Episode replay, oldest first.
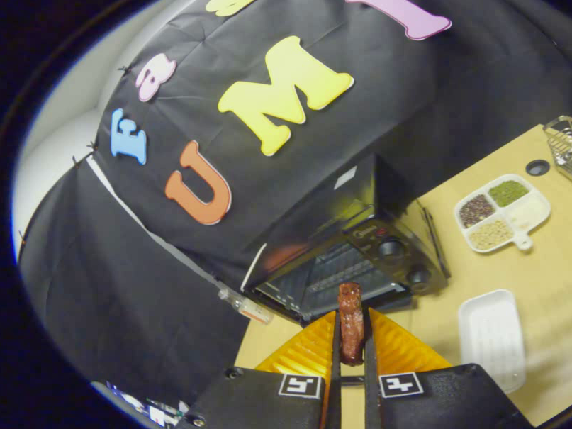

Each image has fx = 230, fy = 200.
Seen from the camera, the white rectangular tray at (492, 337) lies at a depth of 14.0 centimetres.
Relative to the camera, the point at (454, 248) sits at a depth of 31.2 centimetres.
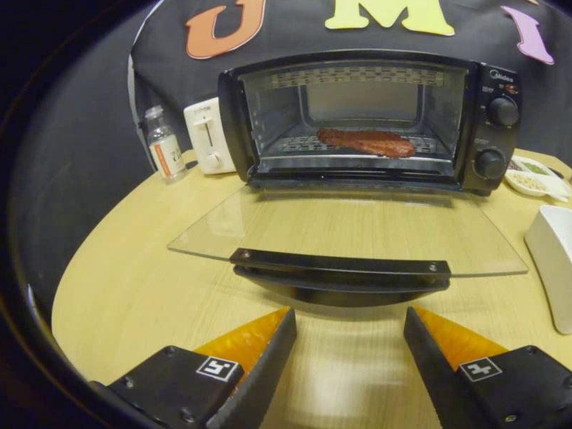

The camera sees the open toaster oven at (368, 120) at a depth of 37.5 centimetres.
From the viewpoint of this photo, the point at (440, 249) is 16.6 centimetres away.
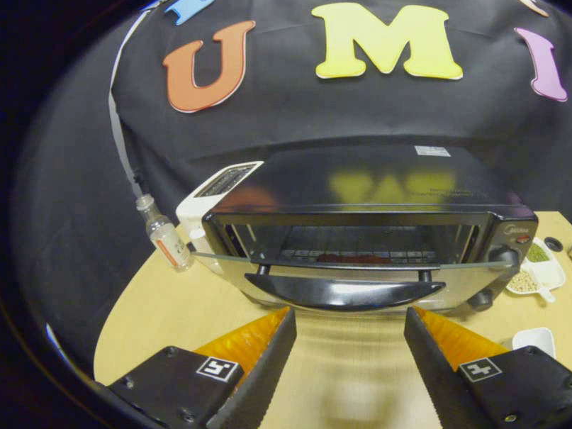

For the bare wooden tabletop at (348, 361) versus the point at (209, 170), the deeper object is the point at (209, 170).
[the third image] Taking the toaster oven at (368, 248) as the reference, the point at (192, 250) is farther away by 20.5 centimetres.
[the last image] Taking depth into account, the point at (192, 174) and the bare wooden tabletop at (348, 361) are 66.8 centimetres apart.
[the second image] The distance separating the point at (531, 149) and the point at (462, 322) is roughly 76.4 centimetres.
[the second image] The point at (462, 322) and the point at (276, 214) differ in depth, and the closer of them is the point at (462, 322).
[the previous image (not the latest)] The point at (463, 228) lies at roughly 18.0 centimetres from the camera.
